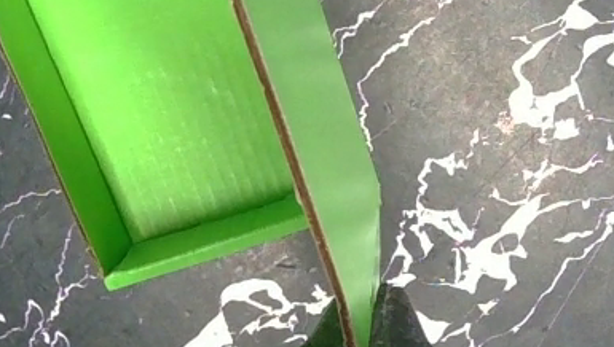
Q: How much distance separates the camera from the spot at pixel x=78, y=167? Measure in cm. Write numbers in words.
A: Twenty-one centimetres.
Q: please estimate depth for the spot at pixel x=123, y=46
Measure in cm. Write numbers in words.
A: Twenty-one centimetres.
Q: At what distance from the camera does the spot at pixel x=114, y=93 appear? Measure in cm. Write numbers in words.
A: Twenty-one centimetres.
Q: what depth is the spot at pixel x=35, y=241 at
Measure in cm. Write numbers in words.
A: Twenty-three centimetres.
